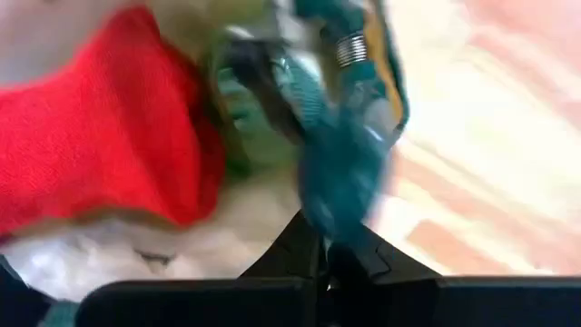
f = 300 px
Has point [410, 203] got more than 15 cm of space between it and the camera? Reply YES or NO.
YES
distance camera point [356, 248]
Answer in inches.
Estimated at 2.8 in.
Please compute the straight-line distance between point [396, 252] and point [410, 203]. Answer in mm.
Close to 178 mm.
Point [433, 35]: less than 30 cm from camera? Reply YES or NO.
YES
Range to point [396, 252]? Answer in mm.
Somewhere near 68 mm.
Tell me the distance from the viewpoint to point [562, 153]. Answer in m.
About 0.192 m.
